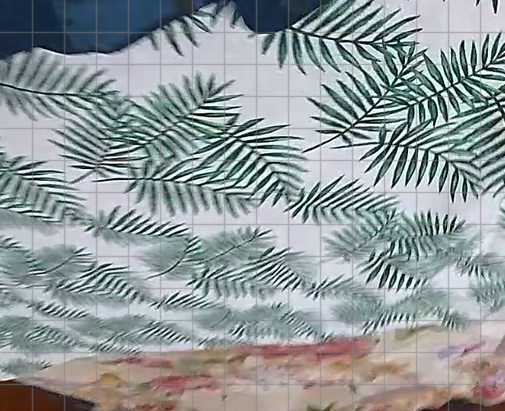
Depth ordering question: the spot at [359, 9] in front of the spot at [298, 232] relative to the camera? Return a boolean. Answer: True
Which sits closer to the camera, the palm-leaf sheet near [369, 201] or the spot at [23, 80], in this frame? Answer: The spot at [23, 80].
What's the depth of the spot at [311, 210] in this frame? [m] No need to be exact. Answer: 0.43 m.
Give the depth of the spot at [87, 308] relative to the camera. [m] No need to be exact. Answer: 0.64 m.
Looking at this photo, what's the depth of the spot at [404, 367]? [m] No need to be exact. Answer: 1.01 m.
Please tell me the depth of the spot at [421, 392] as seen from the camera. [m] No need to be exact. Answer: 1.16 m.
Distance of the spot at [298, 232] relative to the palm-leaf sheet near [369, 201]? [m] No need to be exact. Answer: 0.08 m.
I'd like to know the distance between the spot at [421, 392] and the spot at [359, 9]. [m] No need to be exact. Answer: 1.16 m.
